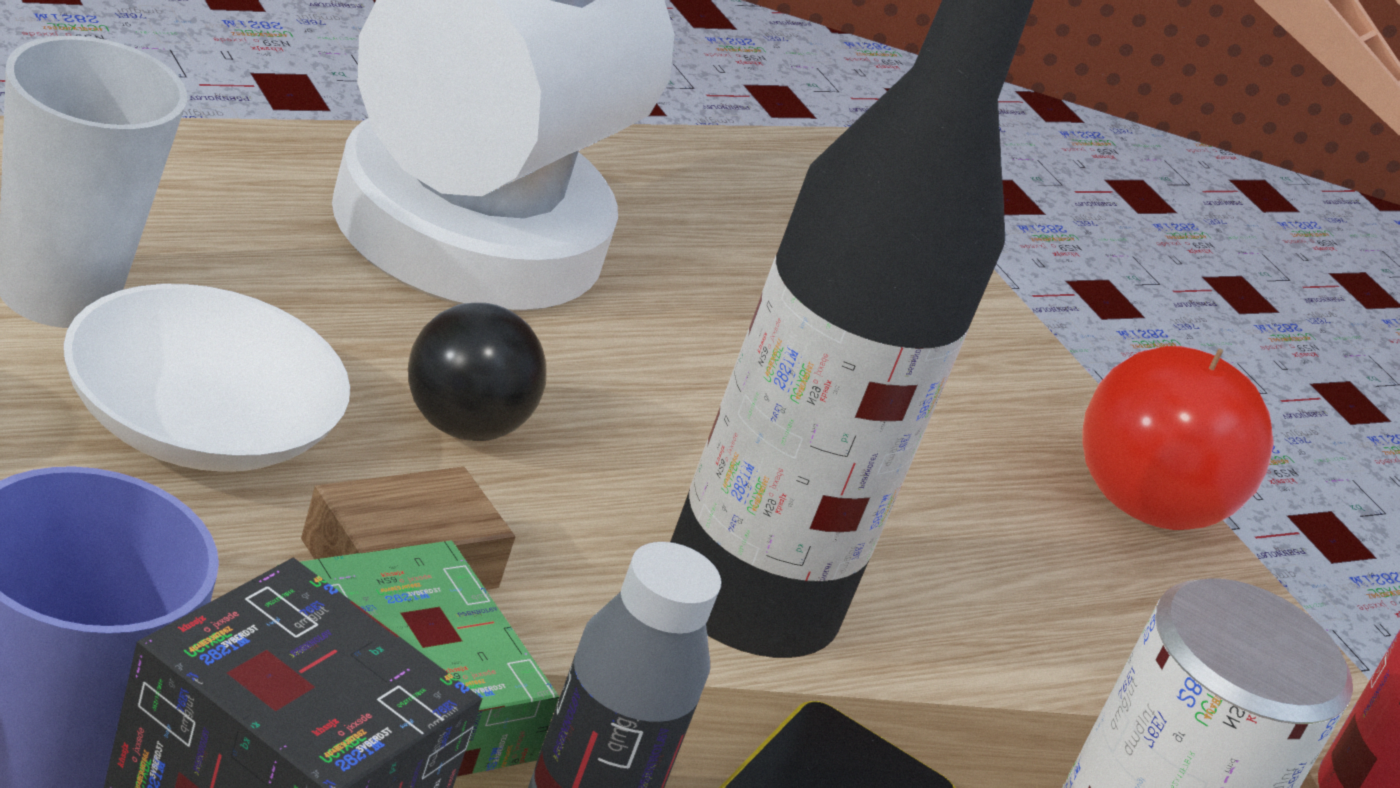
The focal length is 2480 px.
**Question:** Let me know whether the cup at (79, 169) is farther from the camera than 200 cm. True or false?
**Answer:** false

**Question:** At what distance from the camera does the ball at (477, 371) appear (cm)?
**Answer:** ~98.5 cm

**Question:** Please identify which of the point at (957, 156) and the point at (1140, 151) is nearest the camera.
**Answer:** the point at (957, 156)

